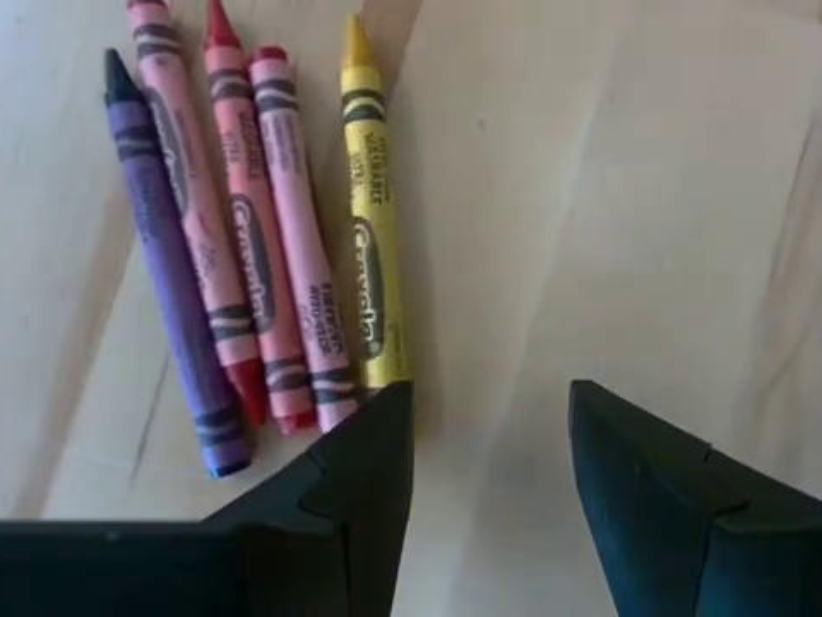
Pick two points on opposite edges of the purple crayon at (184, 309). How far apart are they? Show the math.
Physical size ~ 9.0 cm
Opposite edges: (107, 52), (233, 472)
Size in pixels = sqrt((233 - 107)**2 + (472 - 52)**2) = 438 px
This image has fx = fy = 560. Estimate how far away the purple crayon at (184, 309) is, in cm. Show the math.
Distance = focal length * physical size / size in pixels = 560 * 9.0 / 438 = 11.5 cm
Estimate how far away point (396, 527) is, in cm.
8.5
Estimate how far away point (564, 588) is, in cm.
11.5
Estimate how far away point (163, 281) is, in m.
0.11
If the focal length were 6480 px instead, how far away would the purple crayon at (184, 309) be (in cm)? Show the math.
Distance = focal length * physical size / size in pixels = 6480 * 9.0 / 438 = 133.2 cm
